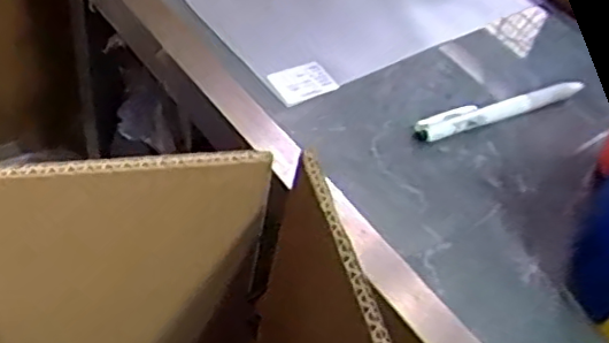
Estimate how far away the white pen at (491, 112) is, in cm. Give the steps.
Edge pixels: (414, 135), (581, 82)
True size across the view ≈ 11.6 cm
Size in pixels = √((581 - 414)² + (135 - 82)²) = 175 px
Focal length ≈ 700 px
Depth = focal length × true size / size in pixels = 700 × 11.6 / 175 = 46.4 cm
